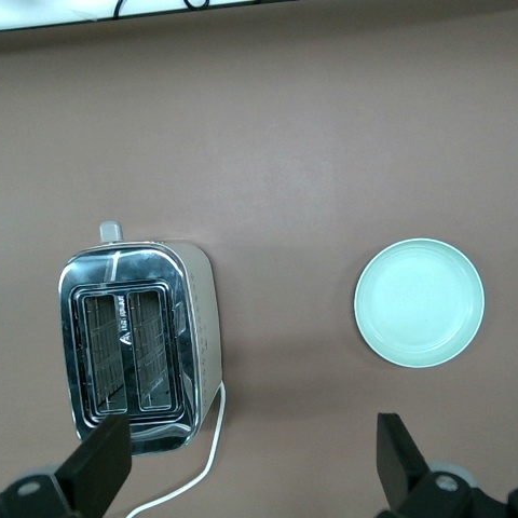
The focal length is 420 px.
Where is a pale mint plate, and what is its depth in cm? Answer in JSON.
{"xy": [419, 291], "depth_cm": 64.9}
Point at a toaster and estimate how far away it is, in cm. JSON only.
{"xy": [138, 301], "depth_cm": 48.4}
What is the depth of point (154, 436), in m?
0.479
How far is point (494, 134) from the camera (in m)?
0.640
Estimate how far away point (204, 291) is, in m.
0.568
